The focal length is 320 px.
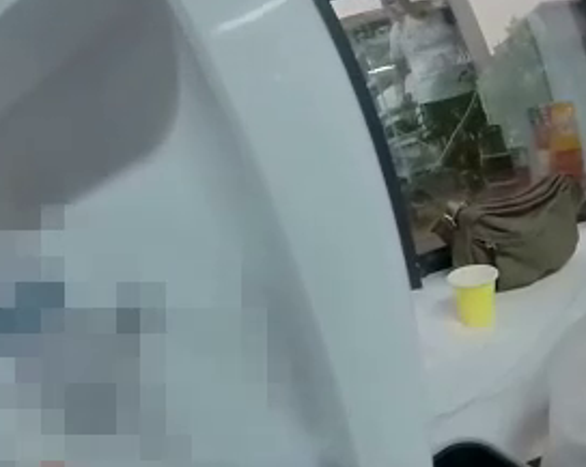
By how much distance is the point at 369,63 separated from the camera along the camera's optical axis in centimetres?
68.7

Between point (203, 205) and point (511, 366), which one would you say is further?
point (511, 366)

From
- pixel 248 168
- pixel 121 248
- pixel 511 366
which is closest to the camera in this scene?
pixel 248 168

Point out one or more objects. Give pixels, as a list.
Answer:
- crumpled bag (515, 231)

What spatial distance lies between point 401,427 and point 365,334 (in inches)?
1.45

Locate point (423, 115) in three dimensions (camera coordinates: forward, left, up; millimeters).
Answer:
(731, -281, 261)

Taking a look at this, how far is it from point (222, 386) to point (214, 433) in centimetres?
2.7

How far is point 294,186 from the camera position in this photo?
0.254 ft

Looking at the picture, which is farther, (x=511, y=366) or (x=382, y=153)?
(x=382, y=153)

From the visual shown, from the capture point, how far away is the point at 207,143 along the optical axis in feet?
0.311

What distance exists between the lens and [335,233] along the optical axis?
0.260ft

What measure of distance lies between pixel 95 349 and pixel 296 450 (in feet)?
0.315

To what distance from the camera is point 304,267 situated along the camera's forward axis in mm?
82

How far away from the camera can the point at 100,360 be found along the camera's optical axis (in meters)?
0.111

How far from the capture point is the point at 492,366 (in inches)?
17.31

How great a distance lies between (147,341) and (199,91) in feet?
0.285

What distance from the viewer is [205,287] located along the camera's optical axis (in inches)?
4.16

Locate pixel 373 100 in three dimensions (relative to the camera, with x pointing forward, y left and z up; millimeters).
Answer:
(679, -162, 267)
